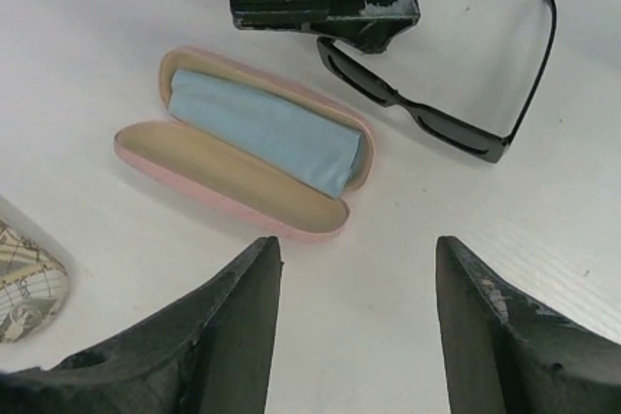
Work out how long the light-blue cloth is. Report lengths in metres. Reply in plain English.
Probably 0.136 metres.
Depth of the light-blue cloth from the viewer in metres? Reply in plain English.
Roughly 0.371 metres from the viewpoint.
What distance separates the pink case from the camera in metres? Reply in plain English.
The camera is 0.383 metres from the pink case.
